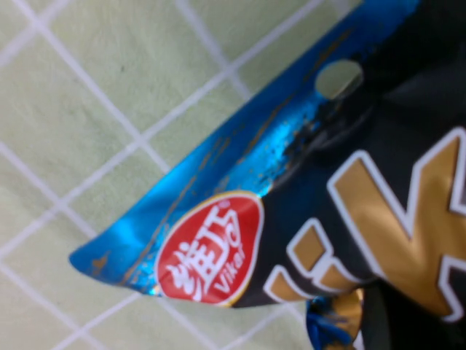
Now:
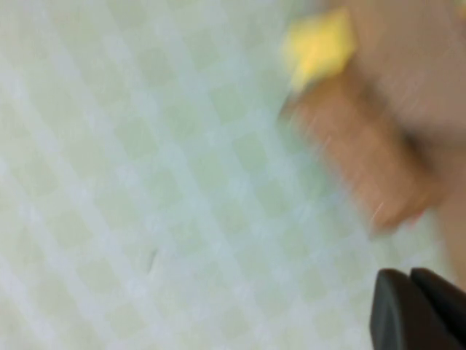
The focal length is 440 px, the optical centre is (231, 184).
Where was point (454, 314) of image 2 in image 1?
on the gripper
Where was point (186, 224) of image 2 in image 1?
out of view
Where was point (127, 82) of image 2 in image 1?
out of view
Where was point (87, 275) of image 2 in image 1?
out of view
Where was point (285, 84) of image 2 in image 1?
out of view
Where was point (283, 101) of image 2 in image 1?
out of view
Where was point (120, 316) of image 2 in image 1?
out of view
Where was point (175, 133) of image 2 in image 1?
out of view
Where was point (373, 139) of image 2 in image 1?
out of view
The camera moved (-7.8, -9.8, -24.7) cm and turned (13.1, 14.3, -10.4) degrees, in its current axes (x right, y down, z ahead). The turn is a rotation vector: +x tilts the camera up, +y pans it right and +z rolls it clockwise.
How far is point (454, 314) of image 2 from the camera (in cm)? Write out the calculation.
Match in image 1: it moves with the camera, so can't triangulate
Depth by eye ≈ 9.3 cm
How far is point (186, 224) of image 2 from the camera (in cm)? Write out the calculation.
Match in image 1: out of view, so can't triangulate
Depth by eye ≈ 37.8 cm
